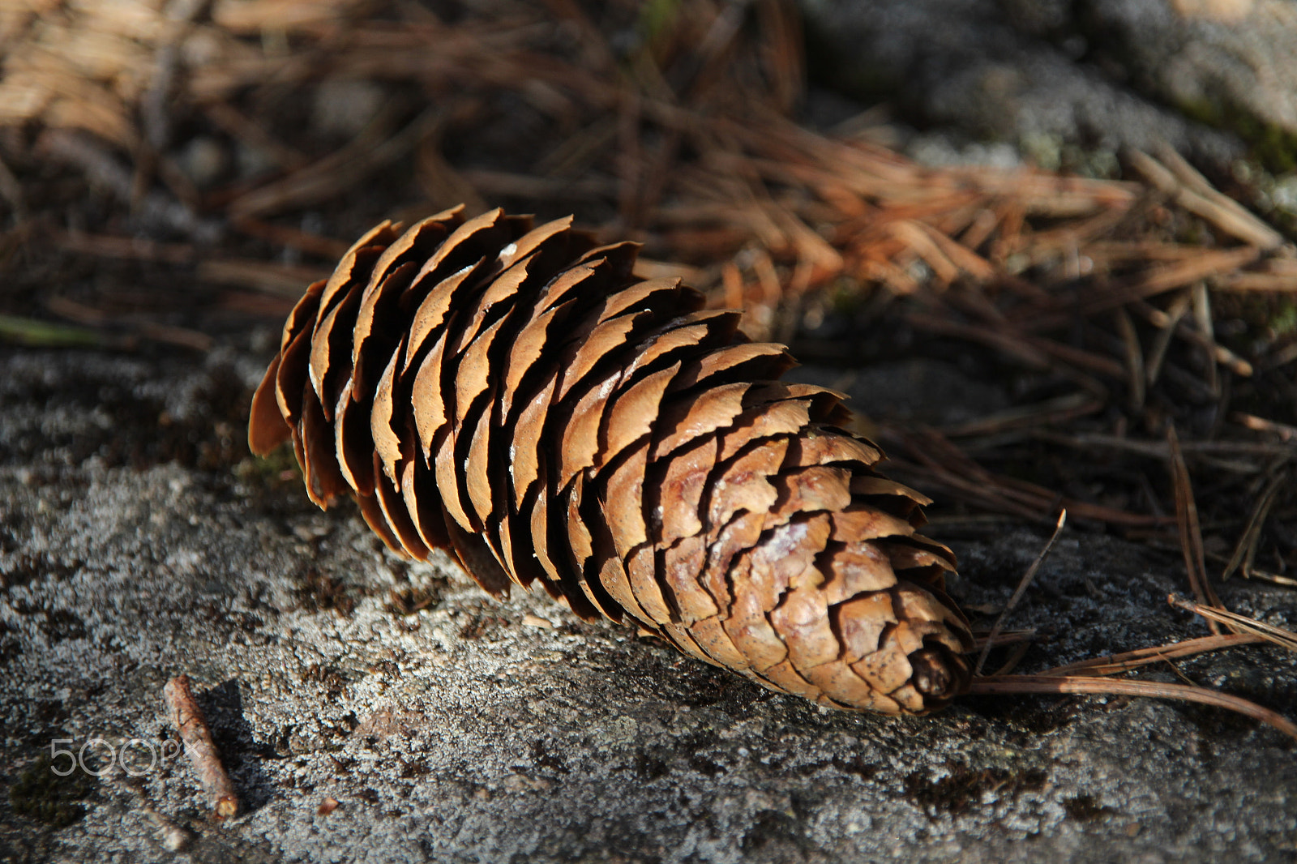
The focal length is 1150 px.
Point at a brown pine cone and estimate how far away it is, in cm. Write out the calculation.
Pixel: (611, 457)
Edge pixels: (300, 301), (969, 643)
Apparent size = √((969 − 300)² + (643 − 301)²) = 751 px
Actual size ≈ 10.5 cm
Depth = focal length × actual size ÷ apparent size = 1150 × 10.5 ÷ 751 = 16.1 cm
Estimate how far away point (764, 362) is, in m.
0.166
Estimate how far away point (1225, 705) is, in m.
0.151
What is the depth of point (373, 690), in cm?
16.7
